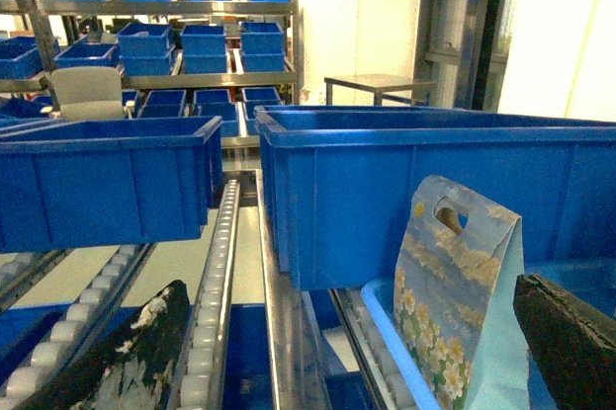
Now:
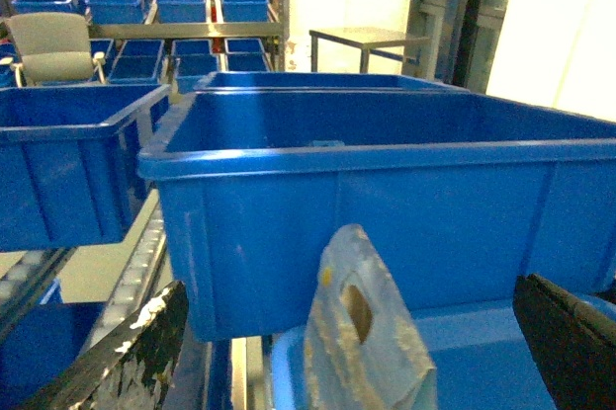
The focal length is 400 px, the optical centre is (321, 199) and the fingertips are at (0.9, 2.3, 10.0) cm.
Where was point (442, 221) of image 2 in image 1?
[489, 190]
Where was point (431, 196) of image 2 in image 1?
[481, 167]
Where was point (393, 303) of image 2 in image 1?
[482, 201]
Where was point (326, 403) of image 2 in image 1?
[424, 301]
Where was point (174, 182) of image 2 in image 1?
[295, 151]
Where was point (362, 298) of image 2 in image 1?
[452, 212]
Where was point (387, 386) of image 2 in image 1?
[488, 241]
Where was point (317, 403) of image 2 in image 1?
[414, 308]
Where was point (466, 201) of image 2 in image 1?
[508, 172]
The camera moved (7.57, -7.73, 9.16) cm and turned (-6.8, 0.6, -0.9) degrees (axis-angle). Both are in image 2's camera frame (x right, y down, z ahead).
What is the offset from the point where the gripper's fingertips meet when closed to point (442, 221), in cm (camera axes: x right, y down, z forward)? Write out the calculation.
Match in image 1: (489, 190)
Lens distortion: small
With the camera's turn undone = (489, 190) rotated by (6.8, -0.6, 0.9) degrees = (486, 145)
Disparity in y = 145 - 221 = -76 px
Pixels from centre = 145 - 199 = -54 px
Depth = (focal length * move down - pixels from centre * move ahead) / disparity = (400 * (-7.73) - (-54) * 9.16) / (-76) = (-3092 - (-494.64)) / (-76) = -2597.36 / (-76) = 34.2 cm
Right of the camera = (x - centre x) * depth / focal length = (442 - 321) * 34.2 / 400 = 10.3 cm
Down from the camera = (y - centre y) * depth / focal length = (221 - 199) * 34.2 / 400 = 1.9 cm
From the fingertips = (right, down, depth) - fingertips = (10.3, 1.9, 34.2) - (0.9, 2.3, 10.0) = (9.4, -0.4, 24.2) cm
Between the fingers? no
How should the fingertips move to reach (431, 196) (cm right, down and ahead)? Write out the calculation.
Match in image 1: (481, 167)
Lens distortion: small
With the camera's turn undone = (481, 167) rotated by (6.8, -0.6, 0.9) degrees = (480, 121)
Disparity in y = 121 - 196 = -75 px
Pixels from centre = 121 - 199 = -78 px
Depth = (focal length * move down - pixels from centre * move ahead) / disparity = (400 * (-7.73) - (-78) * 9.16) / (-75) = (-3092 - (-714.48)) / (-75) = -2377.52 / (-75) = 31.7 cm
Right of the camera = (x - centre x) * depth / focal length = (431 - 321) * 31.7 / 400 = 8.7 cm
Down from the camera = (y - centre y) * depth / focal length = (196 - 199) * 31.7 / 400 = -0.2 cm
From the fingertips = (right, down, depth) - fingertips = (8.7, -0.2, 31.7) - (0.9, 2.3, 10.0) = (7.8, -2.5, 21.7) cm
Between the fingers? no
